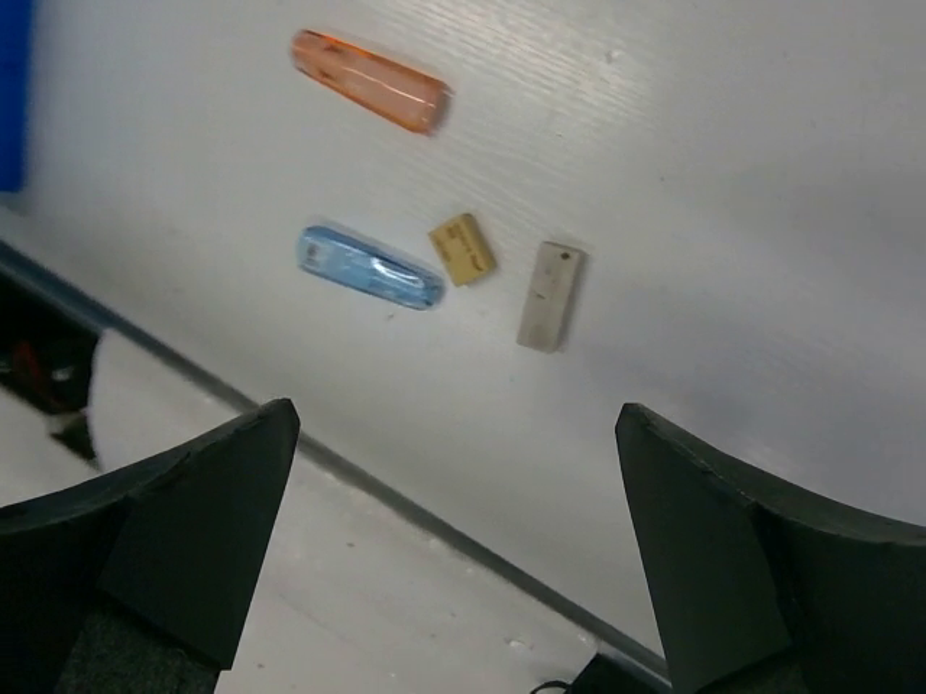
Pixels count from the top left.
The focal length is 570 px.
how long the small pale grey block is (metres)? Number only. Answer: 0.055
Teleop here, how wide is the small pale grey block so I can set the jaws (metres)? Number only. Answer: 0.022
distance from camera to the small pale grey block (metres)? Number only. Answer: 0.286
